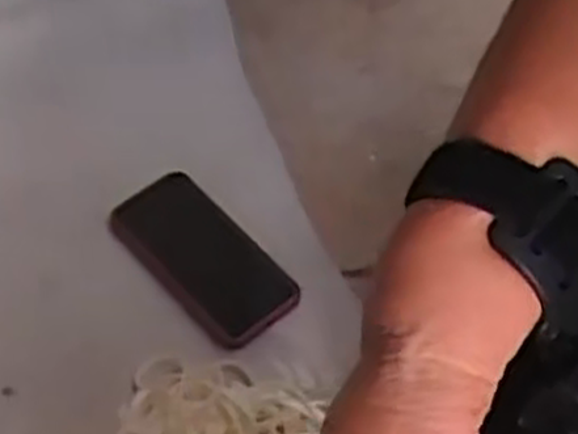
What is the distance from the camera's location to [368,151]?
1.008m

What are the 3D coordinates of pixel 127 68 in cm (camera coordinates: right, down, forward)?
(-14.8, -13.6, 93.7)

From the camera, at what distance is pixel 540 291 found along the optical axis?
30.0 centimetres

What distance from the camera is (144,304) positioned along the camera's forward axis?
33.48 inches

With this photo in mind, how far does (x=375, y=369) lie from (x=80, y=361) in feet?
1.832

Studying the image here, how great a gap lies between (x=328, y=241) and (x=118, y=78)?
243 millimetres

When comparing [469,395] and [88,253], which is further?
[88,253]

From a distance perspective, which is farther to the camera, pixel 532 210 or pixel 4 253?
pixel 4 253

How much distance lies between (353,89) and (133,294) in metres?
0.350

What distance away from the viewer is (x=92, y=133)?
911mm

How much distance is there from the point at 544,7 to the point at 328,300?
1.847 feet

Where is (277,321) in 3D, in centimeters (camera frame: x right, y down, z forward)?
(-1.0, 8.8, 86.1)

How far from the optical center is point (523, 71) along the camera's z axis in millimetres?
314

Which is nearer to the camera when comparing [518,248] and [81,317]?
[518,248]

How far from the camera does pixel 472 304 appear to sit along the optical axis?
28.9cm

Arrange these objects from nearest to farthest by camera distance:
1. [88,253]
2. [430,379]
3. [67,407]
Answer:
[430,379], [67,407], [88,253]

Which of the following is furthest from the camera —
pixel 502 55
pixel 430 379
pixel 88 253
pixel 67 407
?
pixel 88 253

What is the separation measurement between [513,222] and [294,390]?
0.500 meters

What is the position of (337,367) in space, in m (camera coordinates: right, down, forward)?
(0.040, 0.124, 0.843)

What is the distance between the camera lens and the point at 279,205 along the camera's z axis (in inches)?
36.08

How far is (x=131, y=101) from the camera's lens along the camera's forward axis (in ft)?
3.056

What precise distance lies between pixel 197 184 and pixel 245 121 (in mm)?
80

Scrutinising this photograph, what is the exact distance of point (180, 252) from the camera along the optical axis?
88.6 centimetres
